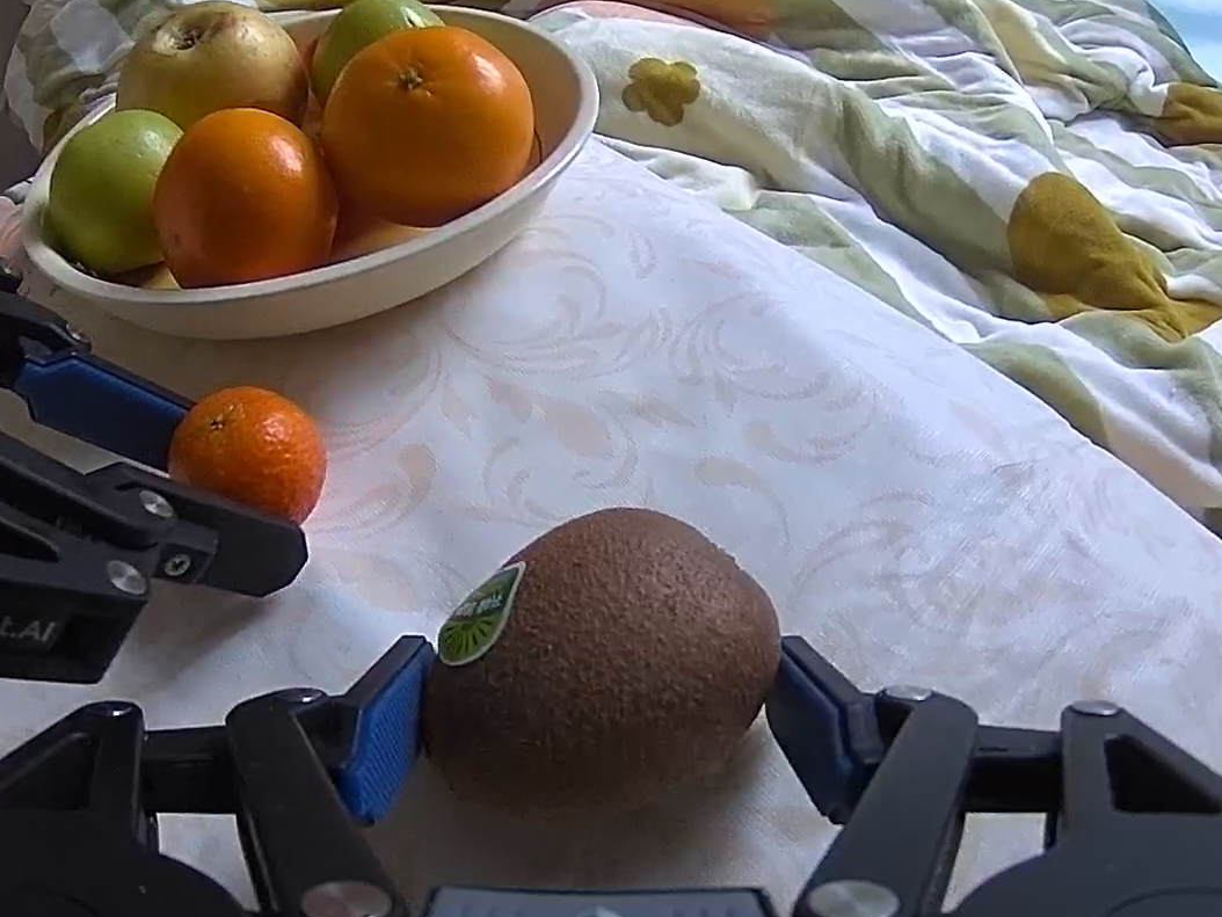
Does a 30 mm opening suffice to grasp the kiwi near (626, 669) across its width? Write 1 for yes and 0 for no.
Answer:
0
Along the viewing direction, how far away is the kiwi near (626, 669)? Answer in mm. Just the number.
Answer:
114
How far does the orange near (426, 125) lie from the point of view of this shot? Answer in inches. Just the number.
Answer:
7.9
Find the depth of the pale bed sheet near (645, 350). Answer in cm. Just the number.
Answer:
22.8
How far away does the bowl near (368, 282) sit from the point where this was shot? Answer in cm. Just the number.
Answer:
20.5
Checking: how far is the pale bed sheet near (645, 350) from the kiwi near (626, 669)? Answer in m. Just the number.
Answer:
0.127
